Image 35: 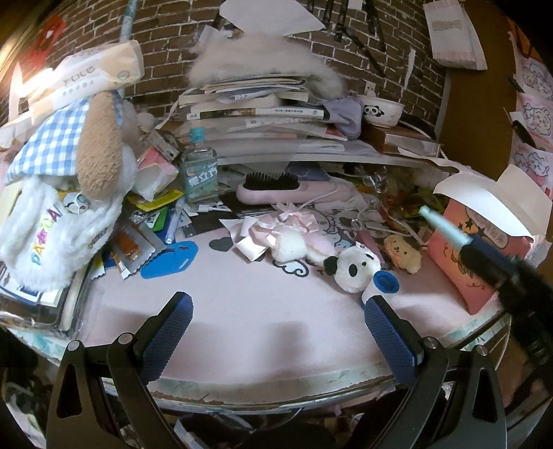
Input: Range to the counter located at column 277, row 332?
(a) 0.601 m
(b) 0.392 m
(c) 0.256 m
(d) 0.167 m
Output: (d)
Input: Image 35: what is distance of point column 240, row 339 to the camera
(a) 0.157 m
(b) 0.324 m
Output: (a)
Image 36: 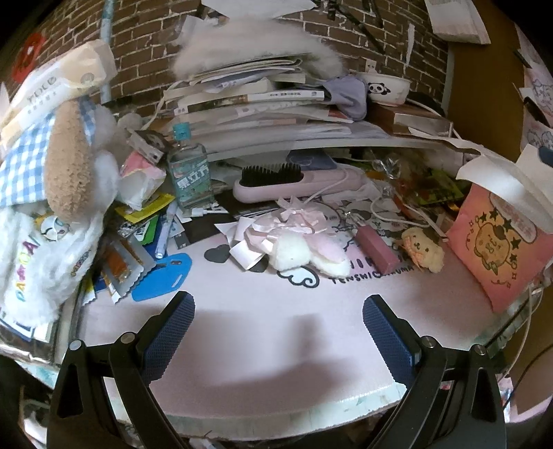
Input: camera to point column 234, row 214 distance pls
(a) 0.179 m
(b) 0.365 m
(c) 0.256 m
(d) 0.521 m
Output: (c)
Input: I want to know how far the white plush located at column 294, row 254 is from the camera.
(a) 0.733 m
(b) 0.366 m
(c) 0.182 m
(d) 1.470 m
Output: (c)
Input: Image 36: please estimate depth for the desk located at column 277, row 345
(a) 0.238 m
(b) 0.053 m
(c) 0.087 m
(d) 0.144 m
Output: (d)
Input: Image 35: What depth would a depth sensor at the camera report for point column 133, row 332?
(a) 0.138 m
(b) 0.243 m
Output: (a)
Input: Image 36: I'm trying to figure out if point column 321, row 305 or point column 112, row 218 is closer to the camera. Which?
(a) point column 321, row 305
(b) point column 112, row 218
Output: (a)
